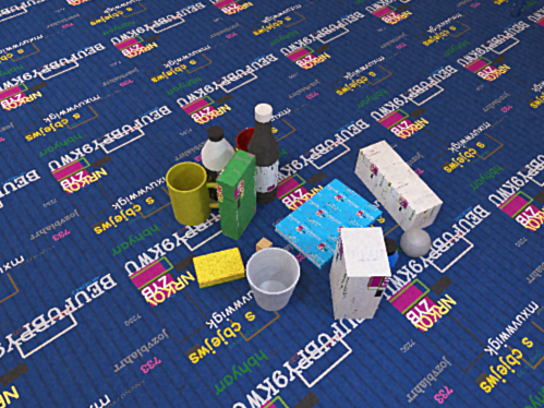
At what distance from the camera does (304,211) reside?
3.180 ft

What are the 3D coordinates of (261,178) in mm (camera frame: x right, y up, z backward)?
(-22, 50, -934)

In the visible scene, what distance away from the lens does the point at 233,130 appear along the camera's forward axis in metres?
1.138

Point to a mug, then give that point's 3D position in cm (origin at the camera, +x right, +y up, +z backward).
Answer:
[193, 201], at (-15.1, 0.5, -90.1)

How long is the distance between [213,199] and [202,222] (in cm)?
5.5

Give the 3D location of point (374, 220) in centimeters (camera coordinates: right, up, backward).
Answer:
(21.0, -3.5, -96.8)

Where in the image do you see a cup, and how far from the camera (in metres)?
[273, 277], 0.874 metres

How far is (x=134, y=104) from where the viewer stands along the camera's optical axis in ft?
3.909

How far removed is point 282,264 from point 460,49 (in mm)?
906

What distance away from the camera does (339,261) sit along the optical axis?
2.569 ft

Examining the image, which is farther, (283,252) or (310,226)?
(310,226)

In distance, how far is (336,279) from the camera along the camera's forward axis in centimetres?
81.7

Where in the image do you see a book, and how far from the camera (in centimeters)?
[325, 222], 95.3 centimeters

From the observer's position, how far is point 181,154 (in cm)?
108.6

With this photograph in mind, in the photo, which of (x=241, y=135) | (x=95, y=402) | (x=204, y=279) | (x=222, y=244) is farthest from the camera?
(x=241, y=135)

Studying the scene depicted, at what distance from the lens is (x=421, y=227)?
0.959m

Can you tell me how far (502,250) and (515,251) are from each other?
25mm

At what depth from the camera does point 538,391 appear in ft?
2.511

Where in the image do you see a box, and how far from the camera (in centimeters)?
(359,273), 72.0 centimeters

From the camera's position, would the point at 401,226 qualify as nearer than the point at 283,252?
No

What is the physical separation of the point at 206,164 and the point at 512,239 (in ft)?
2.068
